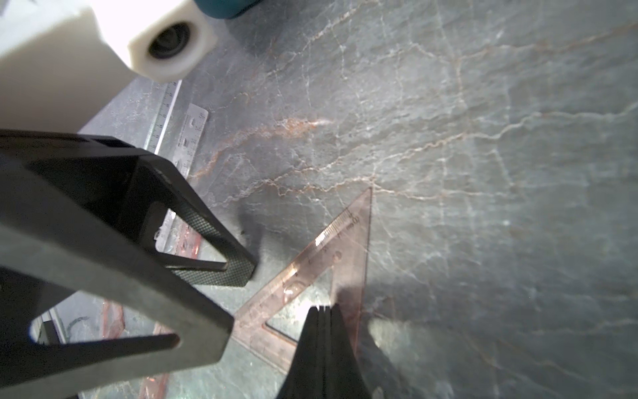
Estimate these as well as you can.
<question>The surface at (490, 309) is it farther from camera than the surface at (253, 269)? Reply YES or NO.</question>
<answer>NO</answer>
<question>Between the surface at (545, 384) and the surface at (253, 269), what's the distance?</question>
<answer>Approx. 12.4 cm</answer>
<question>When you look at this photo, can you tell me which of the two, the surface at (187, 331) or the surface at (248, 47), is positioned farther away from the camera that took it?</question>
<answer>The surface at (248, 47)</answer>
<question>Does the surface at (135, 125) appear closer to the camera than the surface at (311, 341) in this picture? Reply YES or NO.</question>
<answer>NO</answer>
